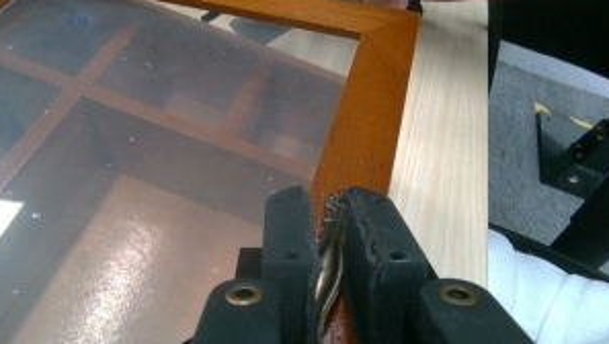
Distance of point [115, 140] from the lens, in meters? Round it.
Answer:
0.17 m
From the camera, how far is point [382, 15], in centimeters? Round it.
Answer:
21 cm
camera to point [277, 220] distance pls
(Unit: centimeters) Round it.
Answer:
9 cm
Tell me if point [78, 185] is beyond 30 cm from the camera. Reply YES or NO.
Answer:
NO
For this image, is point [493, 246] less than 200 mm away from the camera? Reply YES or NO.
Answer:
NO
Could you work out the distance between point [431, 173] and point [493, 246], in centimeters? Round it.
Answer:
10 cm
